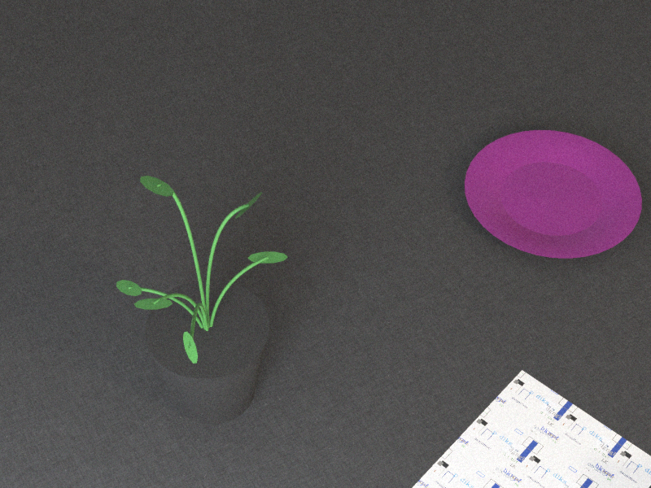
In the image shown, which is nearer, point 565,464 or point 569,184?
point 565,464

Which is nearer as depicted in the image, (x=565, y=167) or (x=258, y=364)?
(x=258, y=364)

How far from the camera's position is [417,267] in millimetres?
1615

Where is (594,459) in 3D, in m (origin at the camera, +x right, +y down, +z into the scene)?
(0.325, 0.260, 1.422)

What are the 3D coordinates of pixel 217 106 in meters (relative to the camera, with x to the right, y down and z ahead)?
(-0.167, -0.214, 1.825)

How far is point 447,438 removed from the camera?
1.439m

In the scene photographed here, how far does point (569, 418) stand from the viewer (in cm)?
145.9

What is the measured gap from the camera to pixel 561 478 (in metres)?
1.404

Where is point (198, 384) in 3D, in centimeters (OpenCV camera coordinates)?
(-14.6, 16.1, 134.9)

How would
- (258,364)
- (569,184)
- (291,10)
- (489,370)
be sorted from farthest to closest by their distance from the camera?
(291,10), (569,184), (489,370), (258,364)

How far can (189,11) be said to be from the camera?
1.976m

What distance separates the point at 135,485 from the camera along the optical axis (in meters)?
1.393

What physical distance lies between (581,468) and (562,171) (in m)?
0.496

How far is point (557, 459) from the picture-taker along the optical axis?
1421mm

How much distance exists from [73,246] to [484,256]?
0.570m

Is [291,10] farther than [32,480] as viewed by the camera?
Yes

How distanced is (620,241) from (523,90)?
0.344 metres

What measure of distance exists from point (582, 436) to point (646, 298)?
245 millimetres

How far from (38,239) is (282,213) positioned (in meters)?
0.343

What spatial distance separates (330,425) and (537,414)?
0.258m

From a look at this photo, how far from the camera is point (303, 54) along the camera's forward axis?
190.7cm

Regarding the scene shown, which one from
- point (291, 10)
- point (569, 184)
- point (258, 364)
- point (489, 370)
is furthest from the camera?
point (291, 10)

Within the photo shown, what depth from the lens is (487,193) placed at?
169.5 cm
